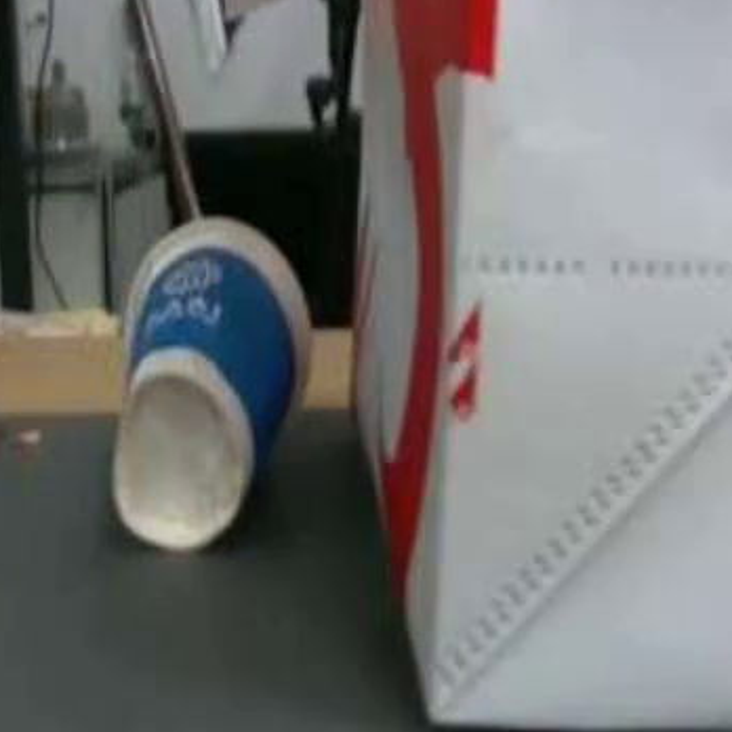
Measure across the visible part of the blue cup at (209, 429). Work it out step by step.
Real size: about 13.4 cm
Opposite edges: (200, 547), (225, 220)
Apparent size = sqrt((225 - 200)^2 + (547 - 220)^2) = 328 px
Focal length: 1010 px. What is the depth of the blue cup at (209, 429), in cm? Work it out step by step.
Depth = focal length * real size / apparent size = 1010 * 13.4 / 328 = 41.3 cm
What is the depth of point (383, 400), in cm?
36.6
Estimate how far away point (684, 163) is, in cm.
24.1
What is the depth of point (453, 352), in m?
0.251
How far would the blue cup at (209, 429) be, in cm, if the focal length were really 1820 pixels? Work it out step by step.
Depth = focal length * real size / apparent size = 1820 * 13.4 / 328 = 74.4 cm
